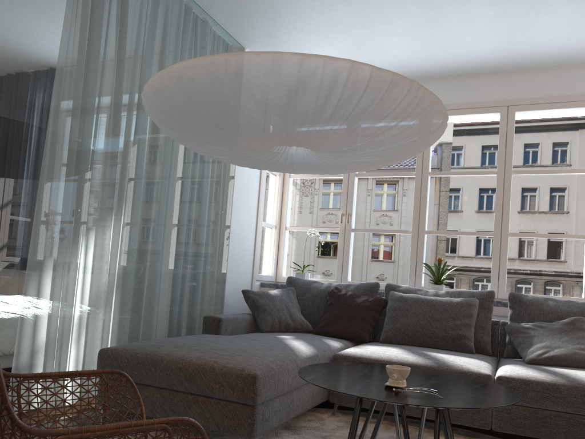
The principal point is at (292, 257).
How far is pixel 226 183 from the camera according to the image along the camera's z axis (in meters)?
4.14

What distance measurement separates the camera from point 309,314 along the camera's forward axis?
4.10 m

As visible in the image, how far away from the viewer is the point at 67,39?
8.67ft

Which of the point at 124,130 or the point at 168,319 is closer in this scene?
the point at 124,130

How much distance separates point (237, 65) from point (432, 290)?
2951mm

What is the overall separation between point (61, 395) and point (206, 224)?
1.66 m

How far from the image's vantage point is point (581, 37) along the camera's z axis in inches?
147

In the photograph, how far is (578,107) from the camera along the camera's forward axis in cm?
410

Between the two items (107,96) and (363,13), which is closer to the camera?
(107,96)

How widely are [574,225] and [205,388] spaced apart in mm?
56951

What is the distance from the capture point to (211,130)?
222cm

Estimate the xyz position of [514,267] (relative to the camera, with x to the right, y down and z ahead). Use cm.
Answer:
(2389, 111, 5438)

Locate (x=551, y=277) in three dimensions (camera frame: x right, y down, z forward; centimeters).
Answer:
(2672, 206, 5211)

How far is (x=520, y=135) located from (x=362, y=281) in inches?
948

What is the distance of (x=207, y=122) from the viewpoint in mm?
2153

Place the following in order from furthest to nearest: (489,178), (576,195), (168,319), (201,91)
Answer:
(489,178), (576,195), (168,319), (201,91)

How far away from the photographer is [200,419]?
2.41 m

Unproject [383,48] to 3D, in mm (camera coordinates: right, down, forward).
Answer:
(739, -1705, 4120)

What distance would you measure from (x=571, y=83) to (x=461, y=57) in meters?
0.92

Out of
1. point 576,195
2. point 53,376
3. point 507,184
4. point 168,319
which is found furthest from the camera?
point 576,195

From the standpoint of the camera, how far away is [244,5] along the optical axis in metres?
3.64

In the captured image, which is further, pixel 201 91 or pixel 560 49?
pixel 560 49

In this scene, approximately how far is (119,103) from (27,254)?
107cm
